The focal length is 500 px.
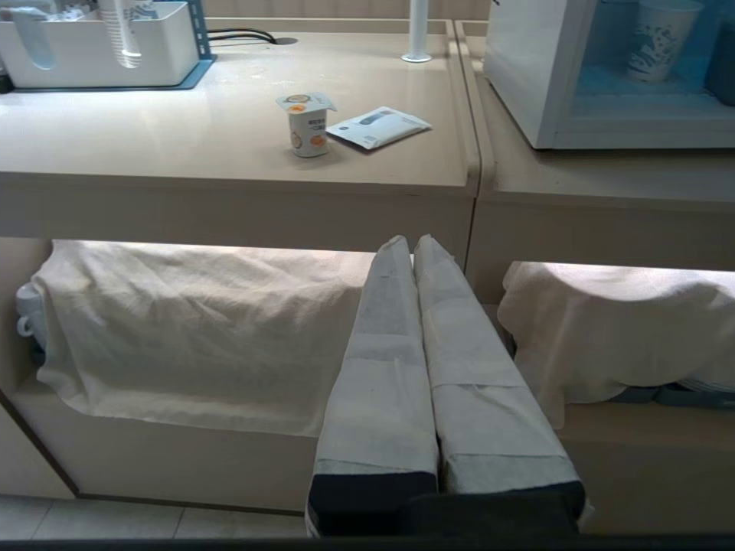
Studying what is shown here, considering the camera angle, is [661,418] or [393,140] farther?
[661,418]

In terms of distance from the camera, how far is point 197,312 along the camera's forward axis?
0.894m

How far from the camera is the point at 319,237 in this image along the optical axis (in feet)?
2.042

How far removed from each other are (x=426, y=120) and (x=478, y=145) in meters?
0.151

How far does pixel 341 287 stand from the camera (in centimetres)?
85.0

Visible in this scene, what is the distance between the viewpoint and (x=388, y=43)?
1027 millimetres

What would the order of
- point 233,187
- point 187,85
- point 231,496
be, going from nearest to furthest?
point 233,187, point 187,85, point 231,496

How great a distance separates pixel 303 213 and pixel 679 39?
526 mm

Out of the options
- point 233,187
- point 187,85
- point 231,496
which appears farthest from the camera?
point 231,496

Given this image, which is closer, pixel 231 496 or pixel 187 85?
pixel 187 85

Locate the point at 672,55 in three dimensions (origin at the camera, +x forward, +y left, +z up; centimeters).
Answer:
(64.4, -39.8, 28.7)

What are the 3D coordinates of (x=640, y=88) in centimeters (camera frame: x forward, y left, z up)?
(64.9, -35.8, 24.6)

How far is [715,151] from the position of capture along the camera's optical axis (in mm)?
621

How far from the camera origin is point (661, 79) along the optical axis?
0.663 meters

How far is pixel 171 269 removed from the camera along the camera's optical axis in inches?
36.62

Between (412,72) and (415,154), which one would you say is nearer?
(415,154)

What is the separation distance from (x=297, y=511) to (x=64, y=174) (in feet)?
2.899

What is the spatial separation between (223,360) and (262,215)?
0.406 m

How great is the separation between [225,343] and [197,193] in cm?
38.3

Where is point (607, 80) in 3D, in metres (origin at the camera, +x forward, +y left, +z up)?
(0.670, -0.325, 0.264)

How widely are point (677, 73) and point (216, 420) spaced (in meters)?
0.911

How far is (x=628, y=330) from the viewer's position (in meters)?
0.815

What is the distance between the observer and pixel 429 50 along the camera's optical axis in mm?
972
